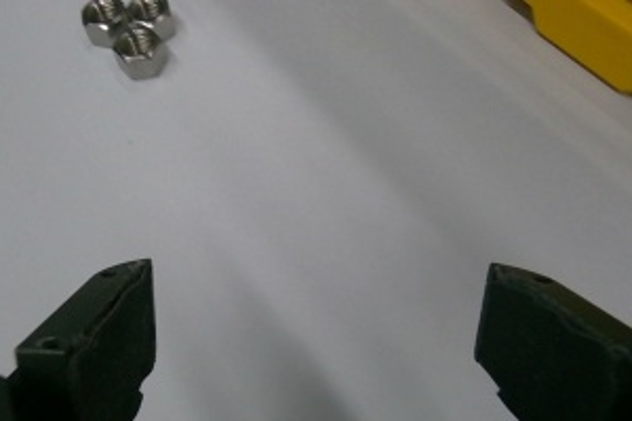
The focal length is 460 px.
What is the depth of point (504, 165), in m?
0.19
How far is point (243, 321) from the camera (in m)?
0.17
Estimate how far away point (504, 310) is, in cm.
8.9
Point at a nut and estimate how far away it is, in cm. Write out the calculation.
Pixel: (140, 47)
Opposite edges: (122, 35), (159, 72)
Size in pixels = √((159 − 122)² + (72 − 35)²) = 52 px
Actual size ≈ 2.4 cm
Distance = focal length × actual size / size in pixels = 460 × 2.4 / 52 = 21.2 cm
